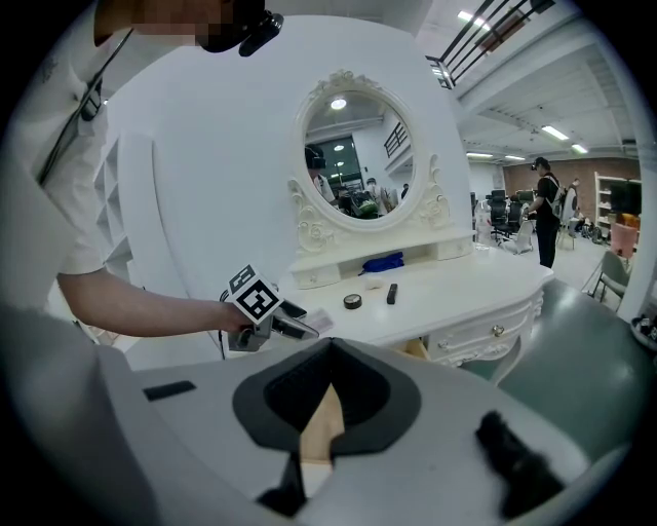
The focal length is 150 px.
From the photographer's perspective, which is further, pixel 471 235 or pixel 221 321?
pixel 471 235

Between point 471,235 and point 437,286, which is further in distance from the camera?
point 471,235

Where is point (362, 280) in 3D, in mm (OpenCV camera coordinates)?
(110, 64, 537)

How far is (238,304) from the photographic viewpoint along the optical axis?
222mm

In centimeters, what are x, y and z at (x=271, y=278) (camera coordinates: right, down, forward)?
(-29.8, 7.9, 73.5)

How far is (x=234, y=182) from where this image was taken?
60.1 cm

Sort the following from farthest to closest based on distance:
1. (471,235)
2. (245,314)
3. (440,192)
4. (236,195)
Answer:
(236,195) → (440,192) → (471,235) → (245,314)

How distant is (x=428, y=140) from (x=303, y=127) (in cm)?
52.4

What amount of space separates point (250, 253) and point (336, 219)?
43.9 cm

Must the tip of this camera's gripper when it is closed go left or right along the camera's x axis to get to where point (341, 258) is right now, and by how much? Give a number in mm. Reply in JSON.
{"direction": "right", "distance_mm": 40}

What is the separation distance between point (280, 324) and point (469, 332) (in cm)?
44.0

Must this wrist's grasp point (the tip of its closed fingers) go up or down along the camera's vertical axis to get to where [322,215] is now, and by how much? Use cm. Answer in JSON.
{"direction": "up", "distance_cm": 24.3}

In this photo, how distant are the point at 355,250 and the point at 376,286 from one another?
0.590 ft

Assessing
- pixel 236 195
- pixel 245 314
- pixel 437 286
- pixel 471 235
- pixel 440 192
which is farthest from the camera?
pixel 236 195

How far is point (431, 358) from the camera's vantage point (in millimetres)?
323

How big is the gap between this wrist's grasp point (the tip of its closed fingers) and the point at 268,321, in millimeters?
189

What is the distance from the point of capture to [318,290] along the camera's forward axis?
54.9 cm

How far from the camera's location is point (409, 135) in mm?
513

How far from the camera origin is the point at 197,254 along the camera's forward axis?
0.71 m

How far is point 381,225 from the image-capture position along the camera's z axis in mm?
599

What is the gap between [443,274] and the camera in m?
0.43

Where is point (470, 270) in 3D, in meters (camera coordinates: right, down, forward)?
(0.445, 0.025, 0.399)

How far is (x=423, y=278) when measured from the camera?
440mm

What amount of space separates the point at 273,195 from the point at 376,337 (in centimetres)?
64.8

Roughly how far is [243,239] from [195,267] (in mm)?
402

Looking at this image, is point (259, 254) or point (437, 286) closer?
point (437, 286)

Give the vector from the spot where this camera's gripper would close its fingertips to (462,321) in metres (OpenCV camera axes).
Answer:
(0.285, 0.071, 0.154)
